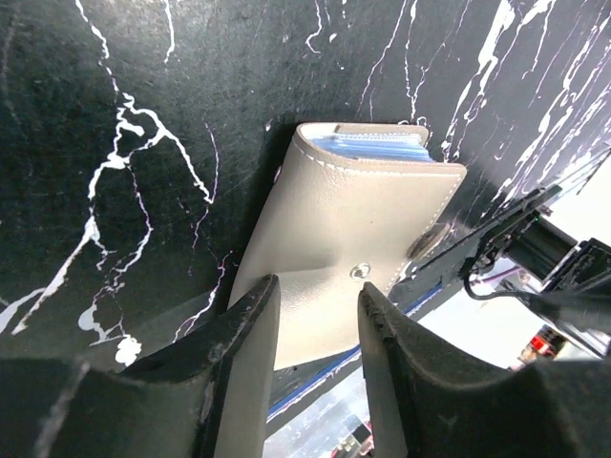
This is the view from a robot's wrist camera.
the surface at (384,396) further than 7.8 inches from cam
a. No b. Yes

a. No

the surface at (264,26) further than 8.1 inches from cam
a. Yes b. No

b. No

the surface at (542,418) further than 2.8 inches from cam
a. Yes b. No

b. No

the surface at (535,62) further than 14 inches from cam
a. No b. Yes

a. No

